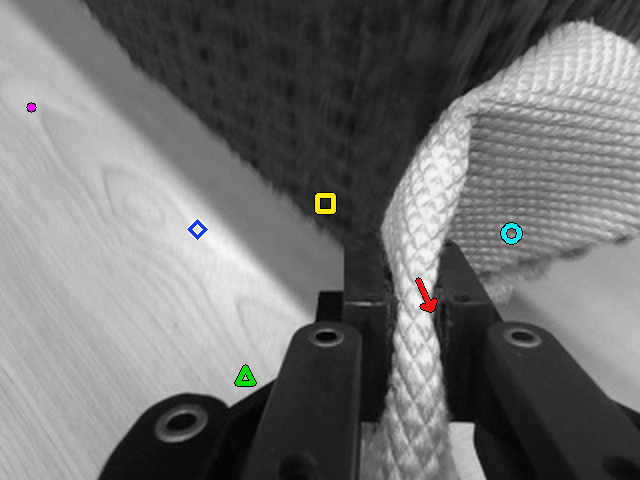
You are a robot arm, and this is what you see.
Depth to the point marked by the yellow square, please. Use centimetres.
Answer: 17.5
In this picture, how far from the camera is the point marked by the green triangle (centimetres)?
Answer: 16.7
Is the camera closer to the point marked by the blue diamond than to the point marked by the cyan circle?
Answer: no
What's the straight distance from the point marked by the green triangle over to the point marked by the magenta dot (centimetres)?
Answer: 18.8
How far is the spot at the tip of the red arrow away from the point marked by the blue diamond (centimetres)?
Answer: 14.1
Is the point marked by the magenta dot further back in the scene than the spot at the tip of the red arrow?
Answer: yes
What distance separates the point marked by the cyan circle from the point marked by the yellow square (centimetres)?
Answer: 7.7
